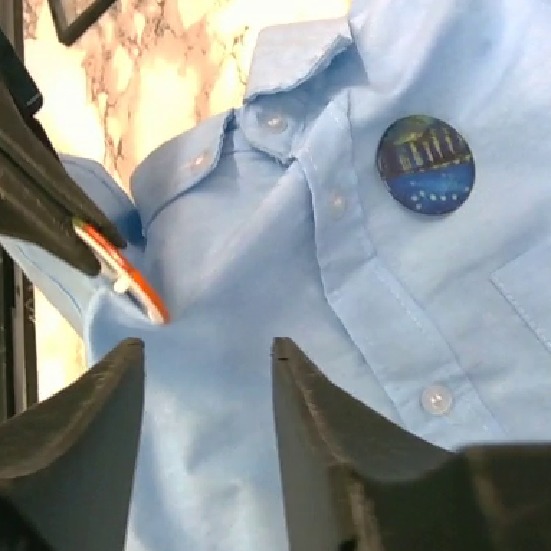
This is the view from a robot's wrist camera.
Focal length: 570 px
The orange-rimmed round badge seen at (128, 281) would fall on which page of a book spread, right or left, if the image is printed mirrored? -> Right
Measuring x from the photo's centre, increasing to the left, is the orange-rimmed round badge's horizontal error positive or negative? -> Positive
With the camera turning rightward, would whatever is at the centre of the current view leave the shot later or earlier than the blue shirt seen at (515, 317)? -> Earlier
